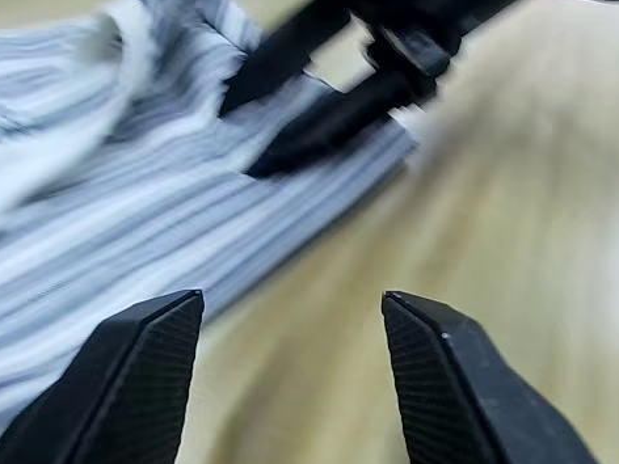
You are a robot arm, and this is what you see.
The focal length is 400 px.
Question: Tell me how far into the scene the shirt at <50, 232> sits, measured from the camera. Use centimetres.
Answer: approx. 14.8 centimetres

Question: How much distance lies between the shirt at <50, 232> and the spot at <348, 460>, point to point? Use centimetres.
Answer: approx. 13.3 centimetres

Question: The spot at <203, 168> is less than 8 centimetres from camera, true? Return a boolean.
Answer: false

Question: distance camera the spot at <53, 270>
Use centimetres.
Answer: approx. 13.6 centimetres

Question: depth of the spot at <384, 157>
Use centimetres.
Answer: approx. 21.2 centimetres

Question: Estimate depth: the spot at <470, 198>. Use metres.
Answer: approx. 0.216 metres

